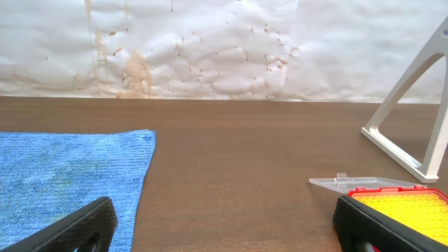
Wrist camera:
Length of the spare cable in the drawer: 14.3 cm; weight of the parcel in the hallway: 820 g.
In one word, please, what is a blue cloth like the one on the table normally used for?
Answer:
Wiping
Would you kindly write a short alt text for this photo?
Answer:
A brown tabletop with a blue cloth on the left and a red and yellow plastic item on the right, in front of a stained white backdrop.
How far in front of the tool tip does the box @ (402, 206) sit along the gripper's pointing direction, ignoring sideways offset?
Answer:
roughly 5.6 inches
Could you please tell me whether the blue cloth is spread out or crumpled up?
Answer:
Spread out flat
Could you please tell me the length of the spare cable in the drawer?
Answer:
The spare cable in the drawer is 14.3 cm long.
